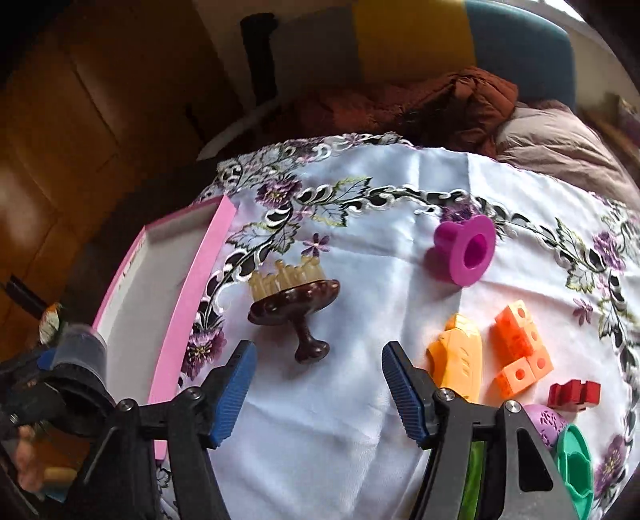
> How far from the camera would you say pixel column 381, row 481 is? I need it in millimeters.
I'd say 110 millimeters.
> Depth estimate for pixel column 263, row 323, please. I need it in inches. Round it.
It's 6 inches away.
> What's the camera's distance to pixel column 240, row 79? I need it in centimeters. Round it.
About 102 centimeters.
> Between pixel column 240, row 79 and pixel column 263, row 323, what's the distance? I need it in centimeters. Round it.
My estimate is 153 centimeters.
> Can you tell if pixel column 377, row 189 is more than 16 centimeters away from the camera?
Yes
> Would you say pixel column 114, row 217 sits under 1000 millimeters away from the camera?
Yes
